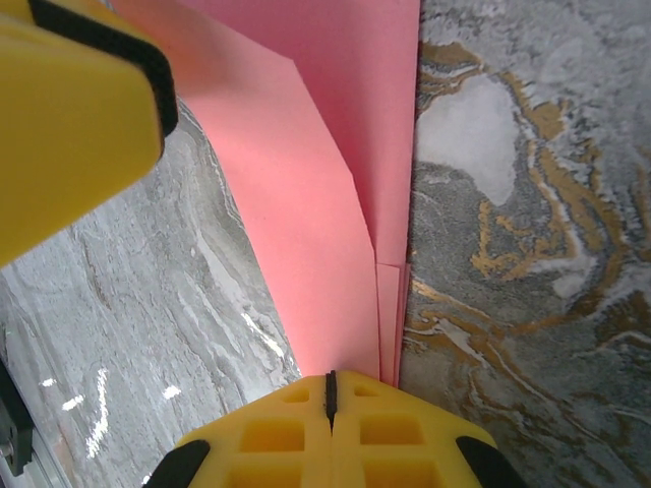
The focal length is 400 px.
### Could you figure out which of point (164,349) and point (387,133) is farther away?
point (164,349)

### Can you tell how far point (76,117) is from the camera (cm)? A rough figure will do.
5

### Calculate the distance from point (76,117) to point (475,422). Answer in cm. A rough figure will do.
8

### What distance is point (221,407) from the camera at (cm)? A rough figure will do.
13

